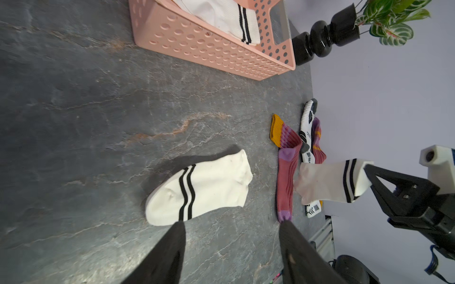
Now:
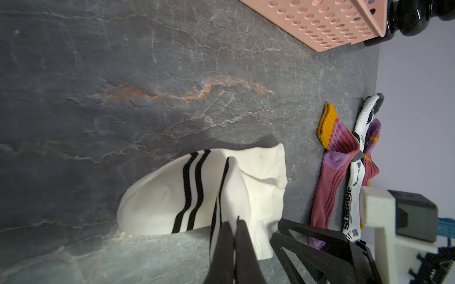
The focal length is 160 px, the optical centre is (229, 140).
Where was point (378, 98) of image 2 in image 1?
[313, 102]
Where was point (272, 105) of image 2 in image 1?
[232, 124]
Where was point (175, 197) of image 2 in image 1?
[177, 198]
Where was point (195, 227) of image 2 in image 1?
[193, 216]
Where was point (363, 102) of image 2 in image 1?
[303, 106]
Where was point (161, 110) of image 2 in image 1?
[159, 143]
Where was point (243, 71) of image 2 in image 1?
[208, 107]
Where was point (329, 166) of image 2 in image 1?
[283, 159]
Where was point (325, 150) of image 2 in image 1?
[278, 148]
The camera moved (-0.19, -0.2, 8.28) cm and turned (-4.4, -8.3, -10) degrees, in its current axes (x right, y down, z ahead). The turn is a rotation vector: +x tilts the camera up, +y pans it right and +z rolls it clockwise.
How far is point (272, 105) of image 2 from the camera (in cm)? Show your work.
Same point in image 1: (232, 124)
Lens distortion: small
Corrected for the turn = (232, 124) rotated by (4.4, 8.3, 10) degrees = (259, 114)
Parallax in x = 259 - 272 = -13 px
Pixels from centre = 259 - 229 = 30 px
Depth = (focal length · move right - pixels from centre · move ahead) / parallax = (160 · (-0.19) - 30 · 8.28) / (-13) = (-30.4 - 248.4) / (-13) = -278.8 / (-13) = 21.4 cm
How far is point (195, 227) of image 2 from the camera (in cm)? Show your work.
Same point in image 1: (193, 216)
Lens distortion: small, but non-square pixels can throw off triangulation
Depth by eye ≈ 14.8 cm
